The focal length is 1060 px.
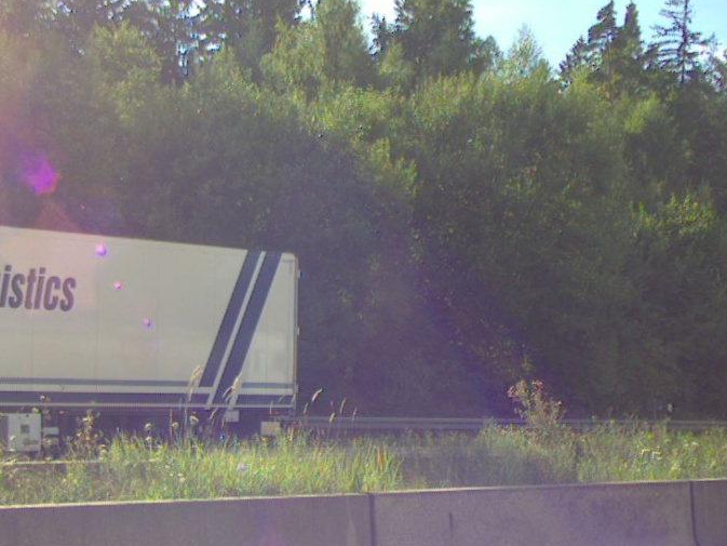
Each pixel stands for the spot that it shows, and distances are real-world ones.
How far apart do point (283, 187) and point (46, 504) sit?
26.8m

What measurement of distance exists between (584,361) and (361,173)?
43.0 feet

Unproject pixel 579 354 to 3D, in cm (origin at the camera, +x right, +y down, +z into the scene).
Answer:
(778, 294, 4085)

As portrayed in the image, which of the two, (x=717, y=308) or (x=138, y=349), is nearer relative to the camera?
(x=138, y=349)

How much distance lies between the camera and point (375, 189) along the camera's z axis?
3550 centimetres

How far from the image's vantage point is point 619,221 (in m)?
43.0

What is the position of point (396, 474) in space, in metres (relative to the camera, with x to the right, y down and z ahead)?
(0.25, 1.55, 8.58)

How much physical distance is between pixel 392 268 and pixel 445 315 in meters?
3.50

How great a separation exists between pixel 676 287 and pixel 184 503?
45.6 m

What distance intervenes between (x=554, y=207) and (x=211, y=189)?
1340 cm

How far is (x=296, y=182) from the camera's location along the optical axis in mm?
34902

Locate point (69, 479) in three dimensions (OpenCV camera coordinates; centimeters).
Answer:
(-191, 128, 665)

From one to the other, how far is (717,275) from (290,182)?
24.9m

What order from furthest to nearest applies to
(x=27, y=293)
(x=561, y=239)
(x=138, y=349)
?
1. (x=561, y=239)
2. (x=138, y=349)
3. (x=27, y=293)

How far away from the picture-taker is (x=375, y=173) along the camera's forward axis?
35239mm

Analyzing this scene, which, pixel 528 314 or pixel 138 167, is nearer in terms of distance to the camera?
pixel 138 167

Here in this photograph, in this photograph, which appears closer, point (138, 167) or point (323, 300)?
point (323, 300)

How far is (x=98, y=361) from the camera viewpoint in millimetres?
18148

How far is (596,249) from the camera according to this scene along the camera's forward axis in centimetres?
3980

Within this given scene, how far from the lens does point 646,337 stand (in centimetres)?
4592

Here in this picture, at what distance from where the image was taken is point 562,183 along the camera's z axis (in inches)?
1555

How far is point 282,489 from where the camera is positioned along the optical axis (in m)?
6.87

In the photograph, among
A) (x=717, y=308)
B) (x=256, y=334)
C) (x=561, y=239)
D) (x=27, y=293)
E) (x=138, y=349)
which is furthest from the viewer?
(x=717, y=308)
